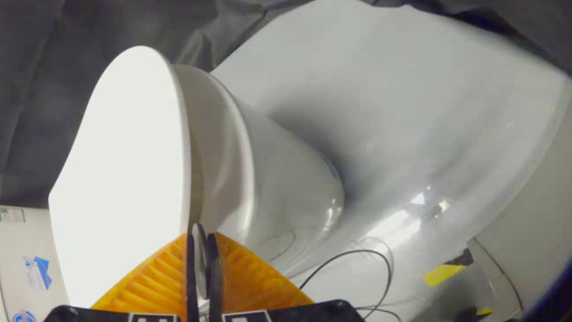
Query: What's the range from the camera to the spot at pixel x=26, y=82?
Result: Approximately 55.9 cm
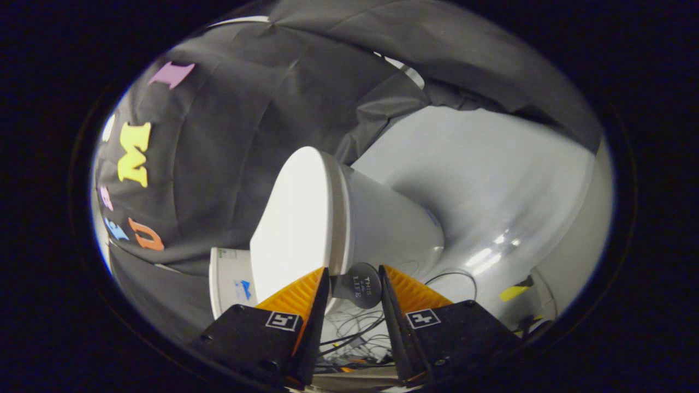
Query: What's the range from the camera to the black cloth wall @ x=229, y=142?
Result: Approximately 66.1 cm
